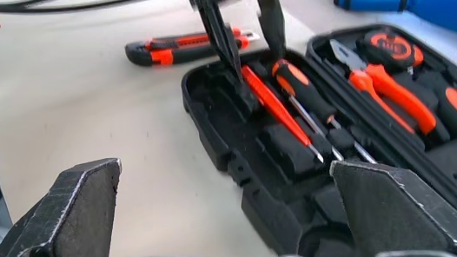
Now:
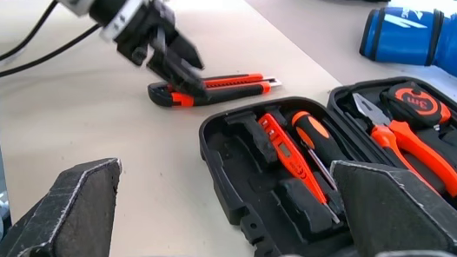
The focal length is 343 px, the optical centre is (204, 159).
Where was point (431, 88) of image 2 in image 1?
[405, 33]
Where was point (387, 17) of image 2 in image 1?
out of view
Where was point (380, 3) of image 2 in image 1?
out of view
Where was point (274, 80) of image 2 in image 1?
[252, 34]
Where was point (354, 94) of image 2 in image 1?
[332, 41]
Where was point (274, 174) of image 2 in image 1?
[258, 121]
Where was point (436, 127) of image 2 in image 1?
[410, 70]
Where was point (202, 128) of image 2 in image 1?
[184, 83]
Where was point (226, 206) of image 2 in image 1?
[213, 153]
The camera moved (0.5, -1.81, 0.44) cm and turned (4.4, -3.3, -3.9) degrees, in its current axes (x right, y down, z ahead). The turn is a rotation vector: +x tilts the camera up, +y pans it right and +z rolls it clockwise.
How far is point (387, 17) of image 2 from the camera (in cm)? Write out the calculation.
Same point in image 1: out of view, so can't triangulate
Estimated depth ≈ 39.6 cm
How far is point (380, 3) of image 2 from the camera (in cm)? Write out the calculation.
Same point in image 1: out of view, so can't triangulate
Estimated depth ≈ 56.1 cm
